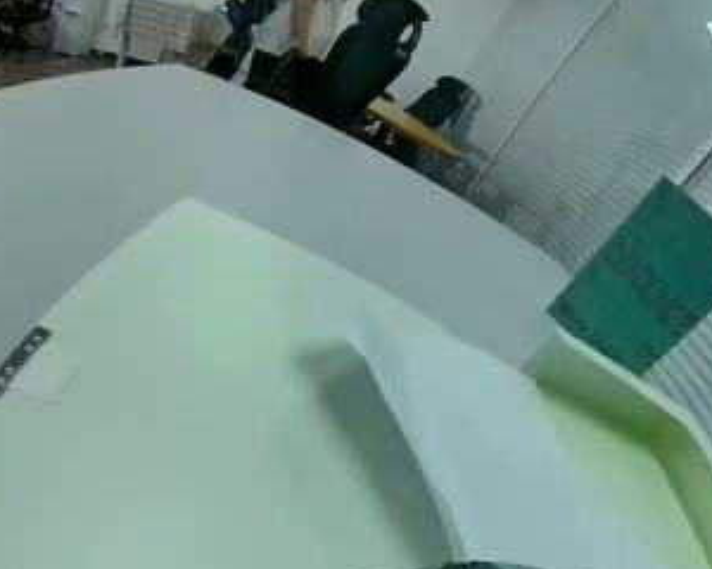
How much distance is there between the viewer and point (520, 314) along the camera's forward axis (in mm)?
422

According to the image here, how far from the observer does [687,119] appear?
24.35 inches

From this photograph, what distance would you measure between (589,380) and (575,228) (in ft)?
2.551

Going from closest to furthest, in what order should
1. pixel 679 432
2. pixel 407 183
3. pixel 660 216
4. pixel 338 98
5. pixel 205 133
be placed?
pixel 679 432 < pixel 660 216 < pixel 205 133 < pixel 407 183 < pixel 338 98

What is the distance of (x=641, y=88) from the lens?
2.698 feet

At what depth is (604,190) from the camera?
824mm

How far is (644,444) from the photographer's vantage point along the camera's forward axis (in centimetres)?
25.7

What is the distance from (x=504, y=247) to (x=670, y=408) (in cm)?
43.5

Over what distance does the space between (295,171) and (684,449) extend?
0.550m

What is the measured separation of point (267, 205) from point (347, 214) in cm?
10.0

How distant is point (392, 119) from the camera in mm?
1754

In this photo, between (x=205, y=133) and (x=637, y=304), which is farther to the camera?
(x=205, y=133)

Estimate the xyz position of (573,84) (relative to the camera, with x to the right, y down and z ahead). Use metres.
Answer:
(0.766, -0.844, 1.228)

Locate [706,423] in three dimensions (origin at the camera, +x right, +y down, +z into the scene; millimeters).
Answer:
(510, 178, 336)

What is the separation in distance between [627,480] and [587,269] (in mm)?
308

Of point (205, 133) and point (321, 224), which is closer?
point (321, 224)

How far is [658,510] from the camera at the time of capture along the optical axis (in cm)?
18.6

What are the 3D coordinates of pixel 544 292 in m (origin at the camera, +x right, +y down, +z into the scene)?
(0.300, 0.002, 0.535)

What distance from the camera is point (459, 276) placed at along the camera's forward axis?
1.418 feet

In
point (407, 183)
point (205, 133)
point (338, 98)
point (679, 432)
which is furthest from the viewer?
point (338, 98)

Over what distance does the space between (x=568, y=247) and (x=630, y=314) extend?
1.810 feet

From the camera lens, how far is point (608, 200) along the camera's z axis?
79.4 centimetres
